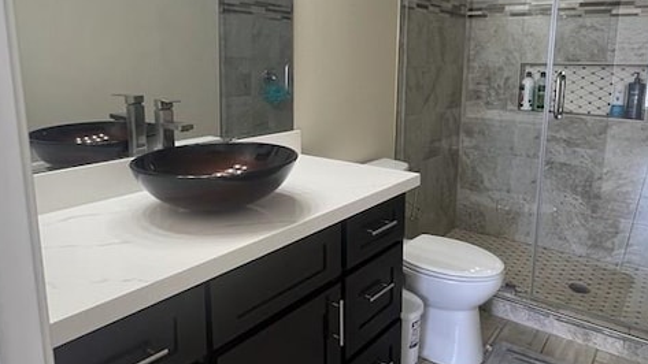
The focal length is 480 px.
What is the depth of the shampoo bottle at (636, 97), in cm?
281.8
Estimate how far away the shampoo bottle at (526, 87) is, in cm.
307.8
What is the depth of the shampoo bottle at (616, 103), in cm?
287.3
